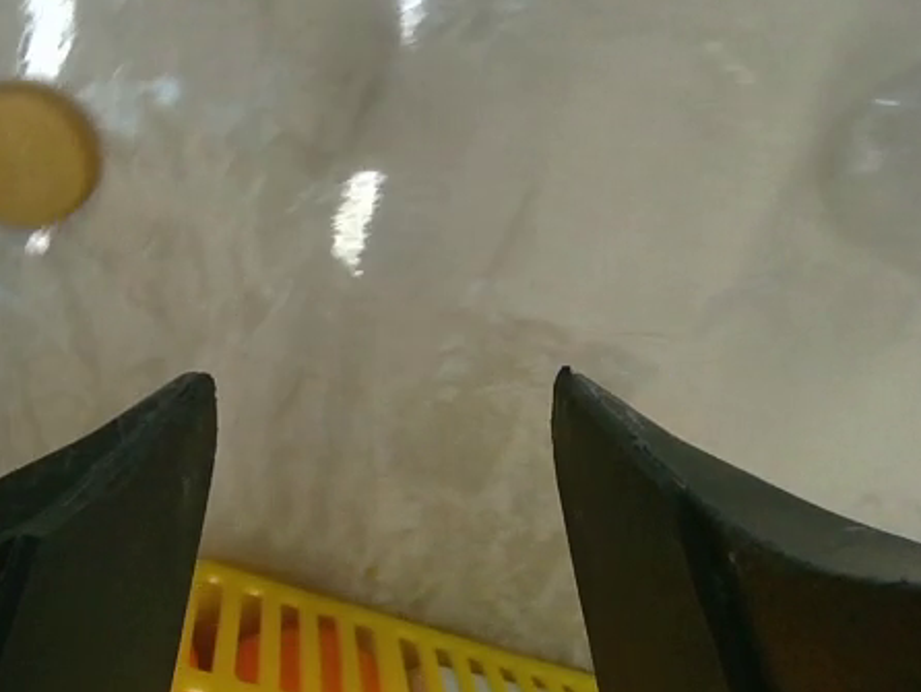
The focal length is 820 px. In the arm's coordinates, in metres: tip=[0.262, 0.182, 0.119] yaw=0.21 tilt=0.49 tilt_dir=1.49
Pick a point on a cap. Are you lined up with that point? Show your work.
Cap: pixel (21, 155)
Where the gripper would land: (330, 210)
Error right in the picture ≈ -0.085 m
Error up in the picture ≈ 0.022 m
Picture right, in the arm's axes = (cos(yaw), sin(yaw)) = (cos(0.21), sin(0.21)) = (0.978, 0.208)
Picture up, in the arm's axes = (-sin(yaw), cos(yaw)) = (-0.208, 0.978)
Move = error right × picture right + error up × picture up = -0.085 × (0.978, 0.208) + 0.022 × (-0.208, 0.978) = (-0.088, 0.004) m
New position = tip + move = (0.262, 0.182) + (-0.088, 0.004) = (0.174, 0.186) m
Length of the move = √((-0.088)² + 0.004²) = 0.088 m
Lined up (within 0.02 m)? 0.088 ≥ 0.02, so no
